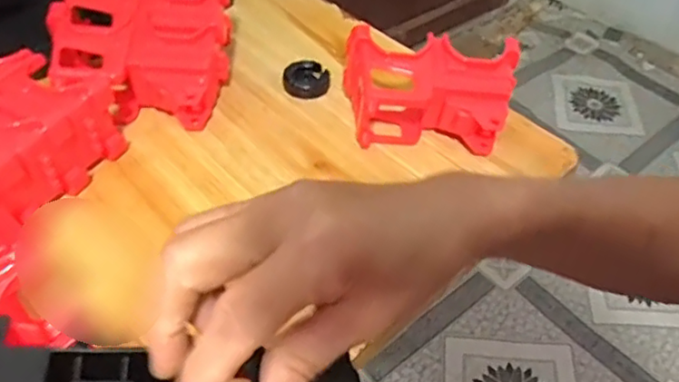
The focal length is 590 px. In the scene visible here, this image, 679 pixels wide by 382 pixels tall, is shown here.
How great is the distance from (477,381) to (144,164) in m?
0.69

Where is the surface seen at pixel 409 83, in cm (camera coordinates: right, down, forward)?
(5.9, -9.1, 50.1)

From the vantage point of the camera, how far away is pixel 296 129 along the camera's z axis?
55.7 centimetres

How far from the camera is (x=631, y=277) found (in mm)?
315

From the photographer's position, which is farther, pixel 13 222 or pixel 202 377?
pixel 13 222

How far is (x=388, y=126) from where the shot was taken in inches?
22.07

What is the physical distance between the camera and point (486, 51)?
64.78 inches

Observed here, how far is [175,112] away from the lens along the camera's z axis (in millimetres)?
534

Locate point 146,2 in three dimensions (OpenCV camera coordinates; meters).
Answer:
(-0.175, -0.171, 0.538)

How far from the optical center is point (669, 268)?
308mm

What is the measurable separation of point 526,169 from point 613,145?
3.206 ft

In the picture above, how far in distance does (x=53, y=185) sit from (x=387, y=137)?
0.28m

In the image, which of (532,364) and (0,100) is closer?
(0,100)

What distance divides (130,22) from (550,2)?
1536 mm

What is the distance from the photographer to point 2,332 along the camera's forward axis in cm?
22.5

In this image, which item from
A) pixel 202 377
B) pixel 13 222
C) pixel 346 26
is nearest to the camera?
pixel 202 377

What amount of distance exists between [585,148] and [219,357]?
135.2 centimetres

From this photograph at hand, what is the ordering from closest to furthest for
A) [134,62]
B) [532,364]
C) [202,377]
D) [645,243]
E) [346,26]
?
[202,377] < [645,243] < [134,62] < [346,26] < [532,364]

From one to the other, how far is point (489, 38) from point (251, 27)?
3.720ft

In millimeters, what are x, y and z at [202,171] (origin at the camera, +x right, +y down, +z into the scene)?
(-117, -16, 511)

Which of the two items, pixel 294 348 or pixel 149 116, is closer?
pixel 294 348

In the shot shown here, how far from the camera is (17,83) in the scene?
0.46 m

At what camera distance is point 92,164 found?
49.6 cm
